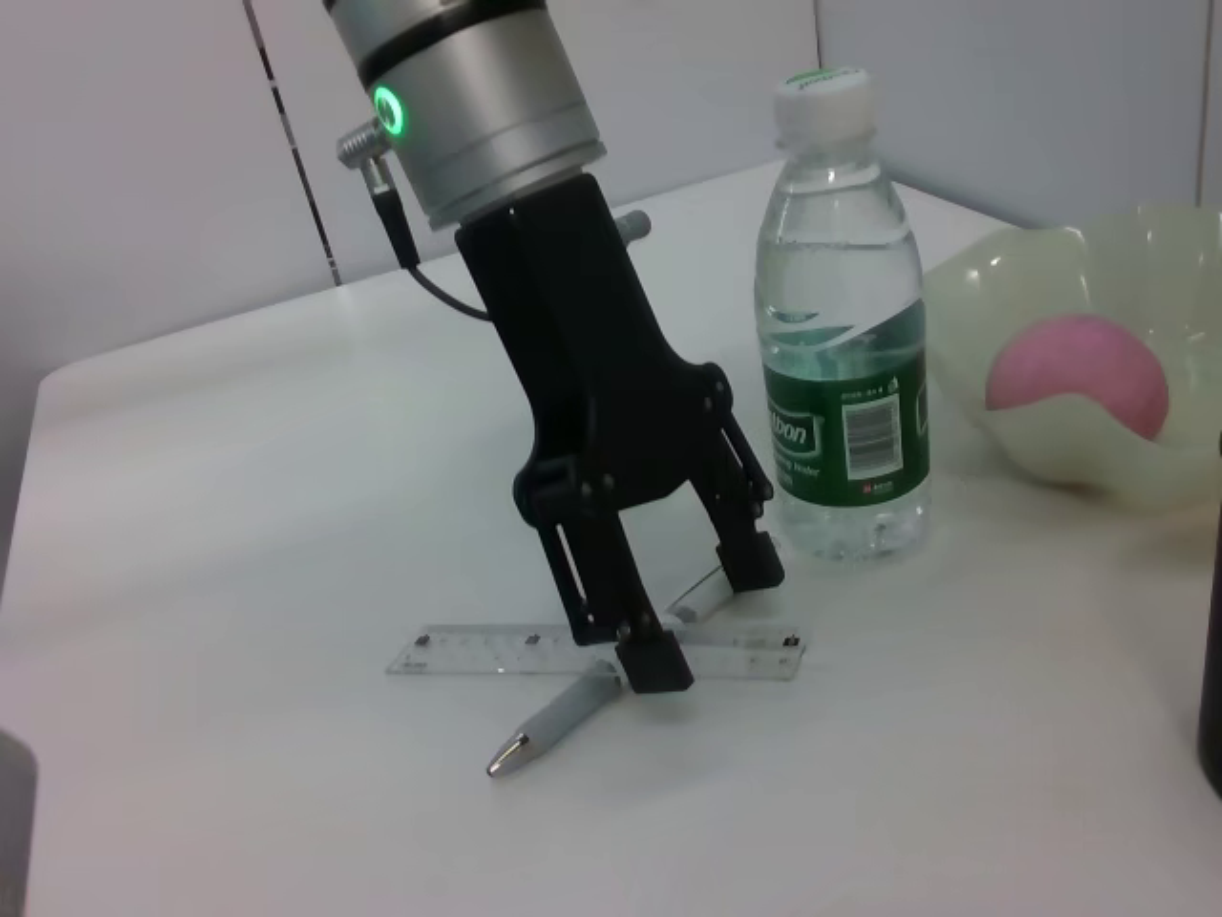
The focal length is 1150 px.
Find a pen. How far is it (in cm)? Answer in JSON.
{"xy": [596, 688], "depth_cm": 40.3}
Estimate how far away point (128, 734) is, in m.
0.44
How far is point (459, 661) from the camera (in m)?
0.44
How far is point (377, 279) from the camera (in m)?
0.85
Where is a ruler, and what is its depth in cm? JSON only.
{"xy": [722, 650], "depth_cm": 42.0}
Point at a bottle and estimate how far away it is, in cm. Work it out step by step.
Location: (837, 262)
Opposite edges: (829, 69), (850, 558)
Size in the image = √((850 − 829)² + (558 − 69)²) = 489 px
Actual size ≈ 18.0 cm
Distance = focal length × actual size / size in the image = 1150 × 18.0 / 489 = 42.3 cm
